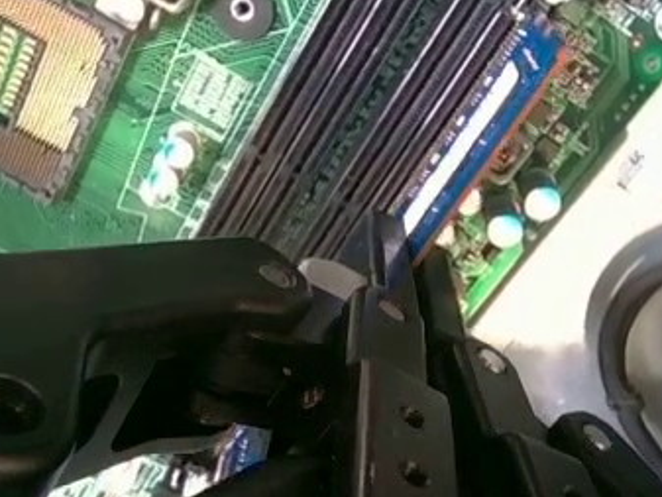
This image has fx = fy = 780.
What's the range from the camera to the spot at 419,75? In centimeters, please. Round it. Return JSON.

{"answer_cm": 16}

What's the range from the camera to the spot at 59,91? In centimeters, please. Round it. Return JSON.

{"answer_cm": 17}

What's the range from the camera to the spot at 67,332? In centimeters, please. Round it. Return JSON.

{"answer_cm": 8}

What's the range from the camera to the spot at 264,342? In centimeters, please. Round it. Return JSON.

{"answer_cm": 11}

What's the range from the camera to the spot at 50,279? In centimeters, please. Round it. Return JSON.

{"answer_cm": 9}

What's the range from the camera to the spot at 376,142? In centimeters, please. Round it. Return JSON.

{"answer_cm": 16}

